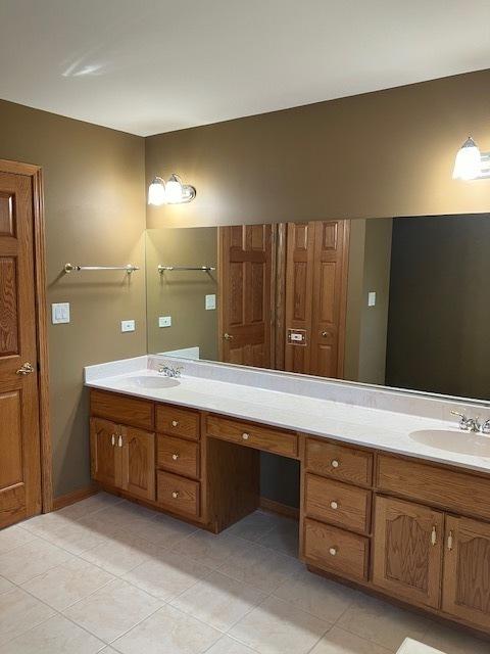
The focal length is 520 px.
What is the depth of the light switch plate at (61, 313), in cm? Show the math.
Opposite edges: (60, 302), (60, 324)
Real size ~ 13.3 cm
Size in pixels = 324 - 302 = 22 px
Distance = focal length * real size / size in pixels = 520 * 13.3 / 22 = 314.4 cm
